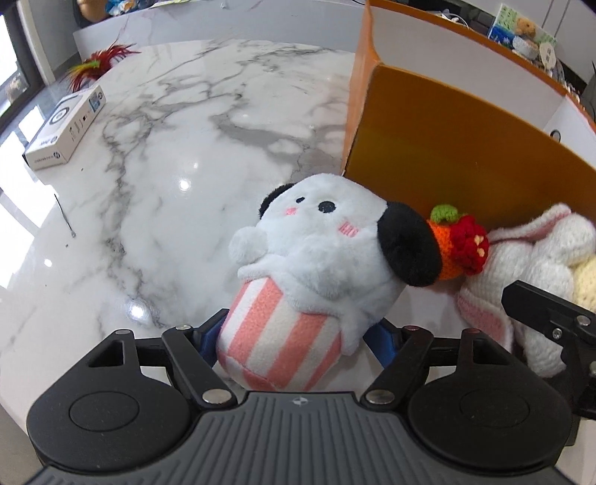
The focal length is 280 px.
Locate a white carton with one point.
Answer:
(63, 127)

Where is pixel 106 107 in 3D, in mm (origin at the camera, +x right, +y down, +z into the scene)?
(-253, -186, 265)

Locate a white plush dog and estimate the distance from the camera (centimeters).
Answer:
(327,242), 10.0 centimeters

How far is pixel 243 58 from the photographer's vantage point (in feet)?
1.035

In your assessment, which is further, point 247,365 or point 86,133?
point 86,133

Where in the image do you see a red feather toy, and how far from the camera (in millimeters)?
[97,66], 329 millimeters

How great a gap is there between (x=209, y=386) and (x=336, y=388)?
0.102m

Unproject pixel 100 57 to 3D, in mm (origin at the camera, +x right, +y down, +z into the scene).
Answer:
(-388, -372, 334)

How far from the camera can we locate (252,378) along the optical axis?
101mm

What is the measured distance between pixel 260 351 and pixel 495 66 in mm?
371

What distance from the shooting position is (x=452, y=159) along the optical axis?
5.12 inches

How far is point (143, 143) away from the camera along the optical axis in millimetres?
230

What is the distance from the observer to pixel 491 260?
0.134m

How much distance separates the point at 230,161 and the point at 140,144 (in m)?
0.104

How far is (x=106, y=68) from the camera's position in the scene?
1.118 feet

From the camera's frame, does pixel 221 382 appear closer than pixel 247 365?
Yes

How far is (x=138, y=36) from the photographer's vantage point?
1098 millimetres

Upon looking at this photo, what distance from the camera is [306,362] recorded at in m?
0.100

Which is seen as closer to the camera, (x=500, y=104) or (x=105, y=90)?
(x=500, y=104)

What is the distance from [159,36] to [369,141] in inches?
68.97

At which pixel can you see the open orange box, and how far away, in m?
(447,156), 0.130 m

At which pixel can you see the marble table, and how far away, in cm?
(186, 168), 21.5 cm
